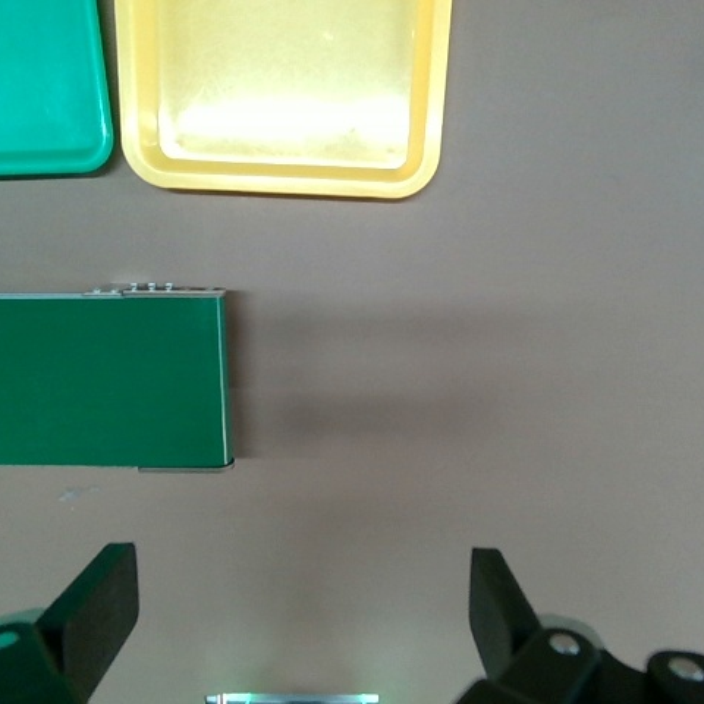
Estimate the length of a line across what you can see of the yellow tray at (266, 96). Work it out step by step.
Real size ~ 26.5 cm
Edge pixels: (121, 99), (443, 99)
Size in pixels = 443 - 121 = 322 px
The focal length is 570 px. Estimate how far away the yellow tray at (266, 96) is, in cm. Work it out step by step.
Distance = focal length * real size / size in pixels = 570 * 26.5 / 322 = 46.9 cm
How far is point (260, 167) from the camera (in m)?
0.494
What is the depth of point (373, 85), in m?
0.484
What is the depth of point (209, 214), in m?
0.511
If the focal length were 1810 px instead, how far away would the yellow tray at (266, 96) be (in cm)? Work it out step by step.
Distance = focal length * real size / size in pixels = 1810 * 26.5 / 322 = 149.0 cm
